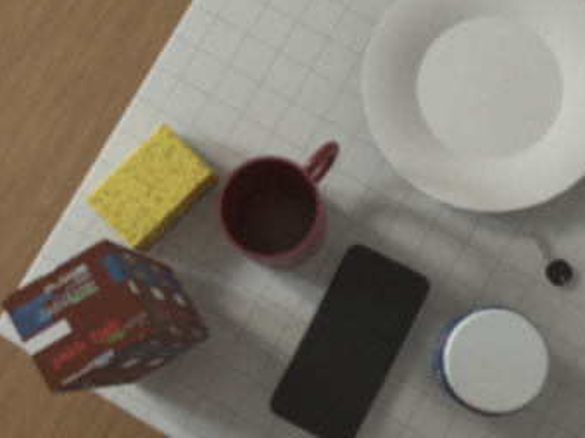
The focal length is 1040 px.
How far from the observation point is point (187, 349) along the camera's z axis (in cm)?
86.0

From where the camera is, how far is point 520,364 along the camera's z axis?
2.389 feet

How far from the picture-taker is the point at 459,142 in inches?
34.55

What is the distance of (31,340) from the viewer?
0.66m

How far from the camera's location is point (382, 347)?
0.86 metres

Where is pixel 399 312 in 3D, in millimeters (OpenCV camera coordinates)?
(88, 78, 859)

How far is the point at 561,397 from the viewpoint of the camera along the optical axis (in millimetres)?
848

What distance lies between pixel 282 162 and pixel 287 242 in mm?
101

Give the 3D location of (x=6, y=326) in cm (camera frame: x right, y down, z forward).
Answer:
(-24.2, 9.1, 89.1)

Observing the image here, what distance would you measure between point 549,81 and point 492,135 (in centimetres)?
6.7

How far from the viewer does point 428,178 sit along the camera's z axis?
865mm

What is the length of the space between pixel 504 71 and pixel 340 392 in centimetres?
30.3

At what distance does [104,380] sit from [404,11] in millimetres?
395

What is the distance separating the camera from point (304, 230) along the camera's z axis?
878 mm

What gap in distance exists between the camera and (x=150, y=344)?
69.9 centimetres

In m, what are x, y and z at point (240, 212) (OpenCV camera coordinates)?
(-0.044, -0.005, 0.884)
